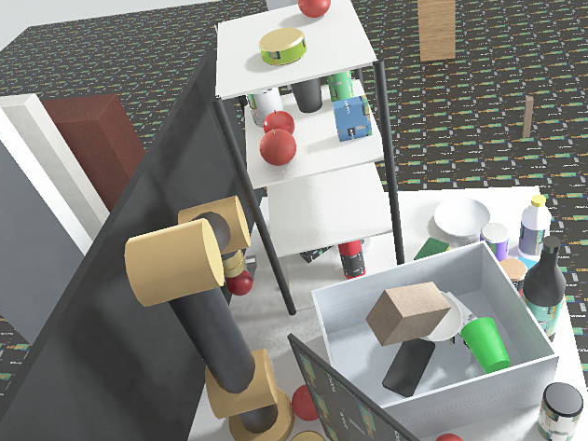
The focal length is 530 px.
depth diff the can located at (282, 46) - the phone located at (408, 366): -0.239m
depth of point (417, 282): 1.202m
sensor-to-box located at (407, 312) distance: 0.985m
